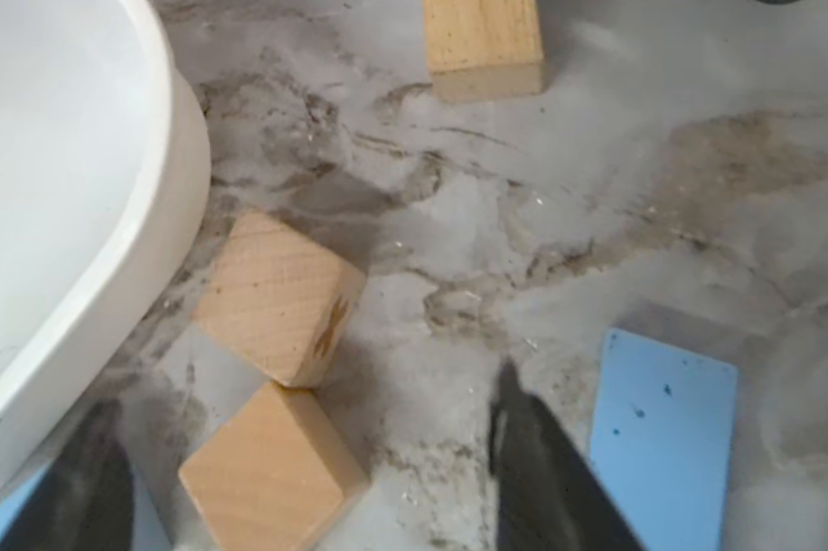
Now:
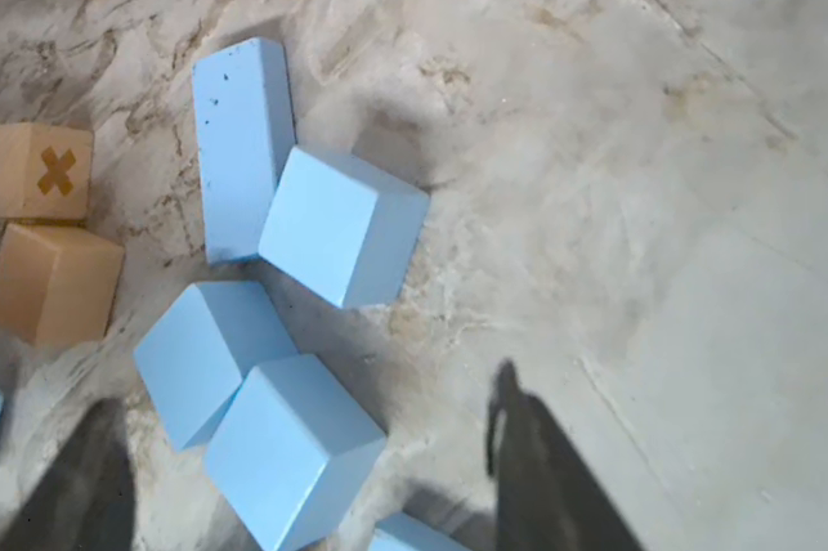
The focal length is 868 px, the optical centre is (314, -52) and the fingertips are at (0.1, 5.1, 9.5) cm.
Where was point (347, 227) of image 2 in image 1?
out of view
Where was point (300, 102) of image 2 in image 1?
[737, 469]
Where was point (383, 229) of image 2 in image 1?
out of view
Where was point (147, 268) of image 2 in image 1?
[403, 526]
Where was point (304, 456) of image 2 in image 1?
out of view
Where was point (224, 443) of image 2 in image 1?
out of view
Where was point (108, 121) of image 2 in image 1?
[396, 277]
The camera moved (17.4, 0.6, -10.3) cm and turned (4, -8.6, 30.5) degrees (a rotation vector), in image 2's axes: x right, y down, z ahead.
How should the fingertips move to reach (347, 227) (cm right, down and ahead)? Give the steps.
Match in image 1: out of view, so can't triangulate
Estimated depth ≈ 22.4 cm
Right of the camera ≈ 0.9 cm
Down from the camera ≈ 6.7 cm
From the fingertips = (right, down, depth) - fingertips = (0.9, 6.7, 22.4) - (0.1, 5.1, 9.5) = (0.8, 1.6, 12.9) cm
If I closed now, would that point be between the fingertips? no
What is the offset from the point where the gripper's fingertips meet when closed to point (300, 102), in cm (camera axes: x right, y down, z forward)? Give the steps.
Match in image 1: (737, 469)
Lens distortion: small
With the camera's turn undone = (737, 469) rotated by (-4, 8.6, -30.5) degrees = (1195, 244)
Shift in x = 1195 - 300 = 895 px
Pixels from centre = 1195 - 314 = 881 px
Depth = (focal length · move right - pixels from centre · move ahead) / shift = (868 · 17.4 - 881 · (-10.3)) / 895 = (15103.2 - (-9074.3)) / 895 = 24177.5 / 895 = 27.0 cm
Right of the camera ≈ -0.4 cm
Down from the camera ≈ 4.5 cm
From the fingertips = (right, down, depth) - fingertips = (-0.4, 4.5, 27.0) - (0.1, 5.1, 9.5) = (-0.5, -0.6, 17.5) cm
If I closed now, would that point be between the fingertips? no
